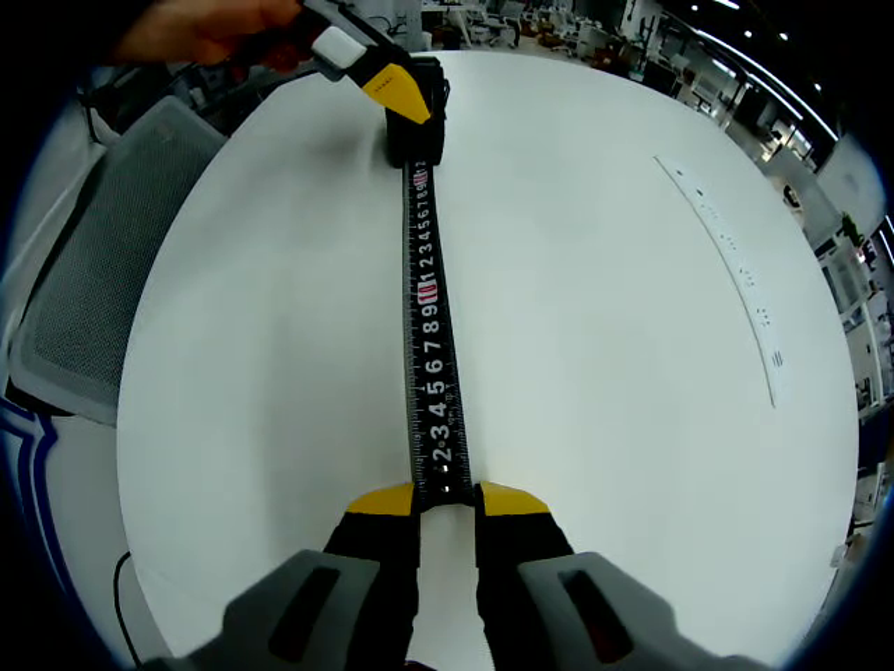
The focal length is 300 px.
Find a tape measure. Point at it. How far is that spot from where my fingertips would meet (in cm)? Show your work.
Where the fingertips would meet: at (461, 480), depth ≈ 12.5 cm
Tape measure: at (439, 453), depth ≈ 11.5 cm
Ahead = object depth - fingertip depth = 11.5 - 12.5 = -1.0 cm
Right of the fingertips ≈ -0.9 cm
Down from the fingertips ≈ -1.8 cm
Straight-line distance = sqrt(ahead^2 + right^2 + down^2) = sqrt((-1.0)^2 + (-0.9)^2 + (-1.8)^2) = 2.2 cm
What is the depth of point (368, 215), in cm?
18.2
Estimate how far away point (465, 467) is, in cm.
11.3
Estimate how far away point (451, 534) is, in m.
0.117
